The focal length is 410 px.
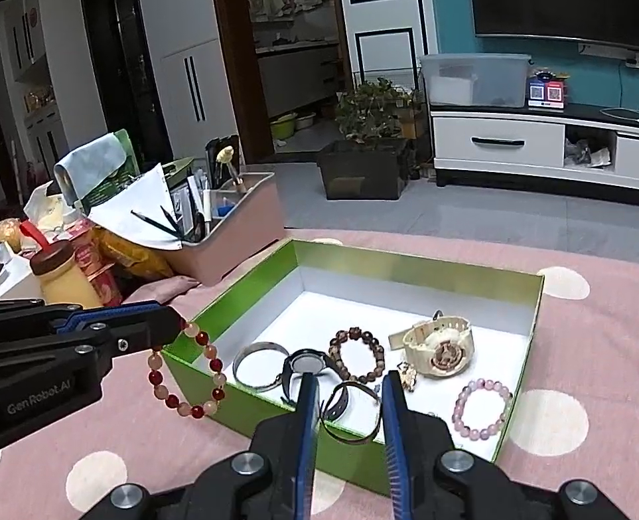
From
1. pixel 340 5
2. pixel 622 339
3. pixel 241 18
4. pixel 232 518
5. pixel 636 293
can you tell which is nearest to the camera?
pixel 232 518

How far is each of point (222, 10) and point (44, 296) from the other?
254.7cm

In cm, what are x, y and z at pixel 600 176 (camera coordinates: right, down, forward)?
(120.4, -38.2, 144.2)

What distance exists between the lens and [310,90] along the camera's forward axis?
3559 mm

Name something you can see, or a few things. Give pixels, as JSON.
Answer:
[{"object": "dark thin ring bangle", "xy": [352, 414]}]

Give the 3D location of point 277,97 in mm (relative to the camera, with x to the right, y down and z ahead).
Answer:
(-360, -1335, 3184)

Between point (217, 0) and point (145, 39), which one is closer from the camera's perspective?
point (217, 0)

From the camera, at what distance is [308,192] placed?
7.014 feet

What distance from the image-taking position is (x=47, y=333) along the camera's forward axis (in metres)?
0.16

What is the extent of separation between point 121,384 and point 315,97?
3.65 m

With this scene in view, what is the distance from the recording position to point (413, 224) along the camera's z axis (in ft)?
5.29

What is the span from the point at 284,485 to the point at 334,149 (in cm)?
192.6

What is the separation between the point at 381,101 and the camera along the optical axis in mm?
1886

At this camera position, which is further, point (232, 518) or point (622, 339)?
point (622, 339)

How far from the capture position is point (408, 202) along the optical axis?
179.8cm

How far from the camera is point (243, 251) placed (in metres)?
0.59

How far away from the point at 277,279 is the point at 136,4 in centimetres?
331.8

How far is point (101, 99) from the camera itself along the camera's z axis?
331.4 centimetres
